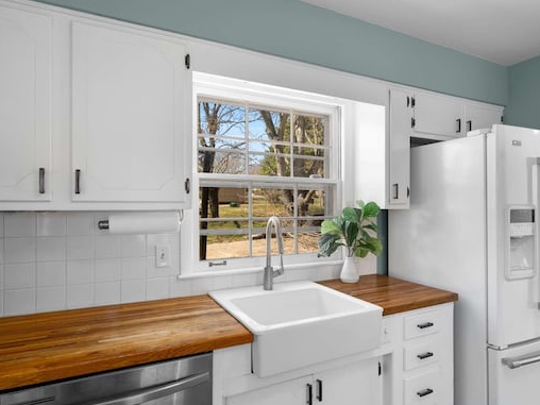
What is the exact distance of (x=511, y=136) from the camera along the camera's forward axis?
198 cm

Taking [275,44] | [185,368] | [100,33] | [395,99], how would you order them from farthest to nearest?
[395,99]
[275,44]
[100,33]
[185,368]

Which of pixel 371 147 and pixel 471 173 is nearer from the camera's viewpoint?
pixel 471 173

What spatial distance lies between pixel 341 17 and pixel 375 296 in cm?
165

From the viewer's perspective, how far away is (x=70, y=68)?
1556 mm

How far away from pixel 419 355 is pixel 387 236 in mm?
937

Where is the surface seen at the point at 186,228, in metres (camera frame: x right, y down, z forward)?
(-0.45, 0.14, 2.07)

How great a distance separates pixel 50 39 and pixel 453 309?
2.40 metres

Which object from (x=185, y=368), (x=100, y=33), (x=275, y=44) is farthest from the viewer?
(x=275, y=44)

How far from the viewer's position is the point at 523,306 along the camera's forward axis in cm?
201

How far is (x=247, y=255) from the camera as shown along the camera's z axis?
232 centimetres

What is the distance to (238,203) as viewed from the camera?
231 cm

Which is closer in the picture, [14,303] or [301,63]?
[14,303]

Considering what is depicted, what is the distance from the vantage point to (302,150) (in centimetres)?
255

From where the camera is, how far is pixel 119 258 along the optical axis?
6.22 feet

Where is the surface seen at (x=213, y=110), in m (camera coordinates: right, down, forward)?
(-0.33, -0.55, 2.23)

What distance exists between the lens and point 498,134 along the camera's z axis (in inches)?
77.1

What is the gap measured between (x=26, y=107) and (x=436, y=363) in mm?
2315

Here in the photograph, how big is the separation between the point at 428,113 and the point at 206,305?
1.92 meters

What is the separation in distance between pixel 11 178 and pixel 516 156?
2415mm

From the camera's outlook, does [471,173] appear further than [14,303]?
Yes

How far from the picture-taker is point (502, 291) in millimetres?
1937

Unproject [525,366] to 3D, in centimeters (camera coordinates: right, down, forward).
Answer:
(146, 94, 202)
